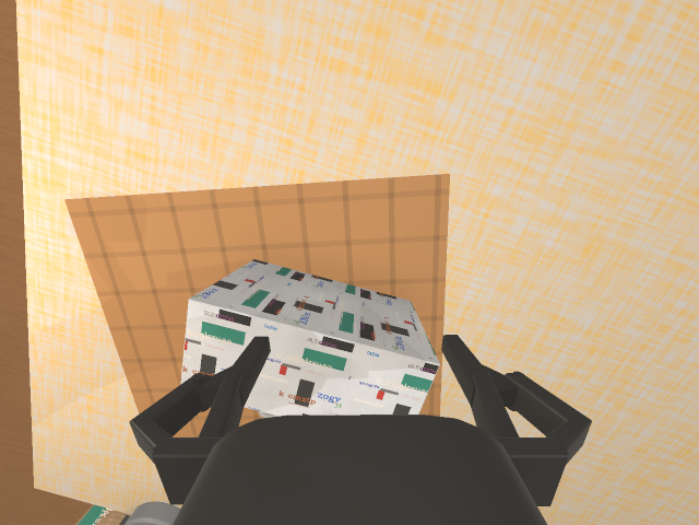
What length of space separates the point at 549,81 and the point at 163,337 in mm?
424

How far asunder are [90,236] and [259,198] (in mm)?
175

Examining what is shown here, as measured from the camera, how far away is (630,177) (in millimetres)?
206

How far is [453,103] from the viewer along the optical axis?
0.650 ft

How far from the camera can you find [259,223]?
0.230 m

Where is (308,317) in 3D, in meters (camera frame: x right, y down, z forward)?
(-0.027, 0.036, 0.163)

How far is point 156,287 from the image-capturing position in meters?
0.252

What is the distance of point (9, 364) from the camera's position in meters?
1.356

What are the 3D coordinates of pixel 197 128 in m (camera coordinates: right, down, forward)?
(-0.130, -0.114, 0.212)

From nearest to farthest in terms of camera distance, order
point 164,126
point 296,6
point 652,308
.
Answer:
point 296,6, point 164,126, point 652,308

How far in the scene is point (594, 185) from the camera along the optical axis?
0.209m

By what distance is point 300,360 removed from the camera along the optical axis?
154 mm

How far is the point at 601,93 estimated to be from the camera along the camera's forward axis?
0.629 ft

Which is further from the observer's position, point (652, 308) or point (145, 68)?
point (652, 308)

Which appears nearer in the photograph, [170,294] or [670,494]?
[170,294]

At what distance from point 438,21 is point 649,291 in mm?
299

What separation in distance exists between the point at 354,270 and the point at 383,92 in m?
0.151
